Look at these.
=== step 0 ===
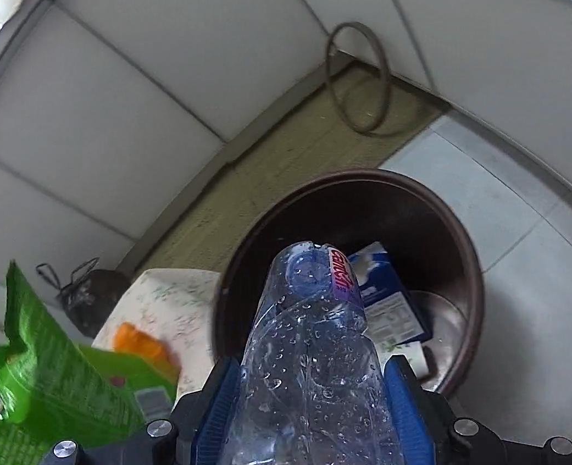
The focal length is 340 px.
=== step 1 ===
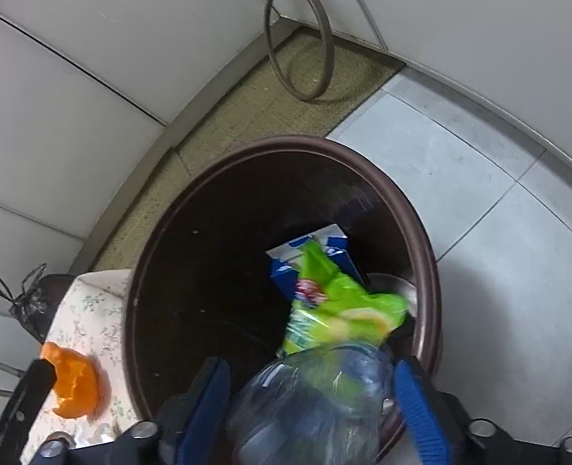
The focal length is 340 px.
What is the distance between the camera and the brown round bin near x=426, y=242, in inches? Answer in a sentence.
From where the picture was taken, the brown round bin near x=426, y=242 is about 6.2 inches away.
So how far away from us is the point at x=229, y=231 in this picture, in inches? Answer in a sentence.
The point at x=229, y=231 appears at a camera distance of 13.1 inches.
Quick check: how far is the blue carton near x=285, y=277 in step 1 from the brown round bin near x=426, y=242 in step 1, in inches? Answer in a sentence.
A string stretched from the blue carton near x=285, y=277 in step 1 to the brown round bin near x=426, y=242 in step 1 would measure 9.1 inches.
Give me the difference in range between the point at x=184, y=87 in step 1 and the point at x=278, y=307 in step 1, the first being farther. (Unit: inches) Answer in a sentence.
The depth gap between the point at x=278, y=307 in step 1 and the farther point at x=184, y=87 in step 1 is 13.9 inches.
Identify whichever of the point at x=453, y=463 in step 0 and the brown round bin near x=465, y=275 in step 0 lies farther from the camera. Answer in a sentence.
Of the point at x=453, y=463 in step 0 and the brown round bin near x=465, y=275 in step 0, the more remote from the camera is the brown round bin near x=465, y=275 in step 0.
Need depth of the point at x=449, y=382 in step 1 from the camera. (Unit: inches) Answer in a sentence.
Along the camera's viewing axis, the point at x=449, y=382 in step 1 is 13.9 inches out.
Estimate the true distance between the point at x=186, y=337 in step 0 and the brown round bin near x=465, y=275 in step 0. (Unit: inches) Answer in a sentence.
The distance of the point at x=186, y=337 in step 0 from the brown round bin near x=465, y=275 in step 0 is about 12.7 inches.
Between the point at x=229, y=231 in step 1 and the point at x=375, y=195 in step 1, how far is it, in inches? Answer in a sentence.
A string stretched from the point at x=375, y=195 in step 1 to the point at x=229, y=231 in step 1 would measure 7.0 inches.
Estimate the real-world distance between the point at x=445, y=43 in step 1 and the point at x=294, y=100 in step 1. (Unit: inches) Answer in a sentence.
The vector from the point at x=445, y=43 in step 1 to the point at x=294, y=100 in step 1 has a length of 15.7 inches.
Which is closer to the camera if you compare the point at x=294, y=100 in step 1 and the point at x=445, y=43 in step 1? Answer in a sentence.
Comparing the point at x=294, y=100 in step 1 and the point at x=445, y=43 in step 1, the smaller distance from the camera belongs to the point at x=445, y=43 in step 1.
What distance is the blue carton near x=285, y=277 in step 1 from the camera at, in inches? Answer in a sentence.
The scene depth at the blue carton near x=285, y=277 in step 1 is 14.7 inches.
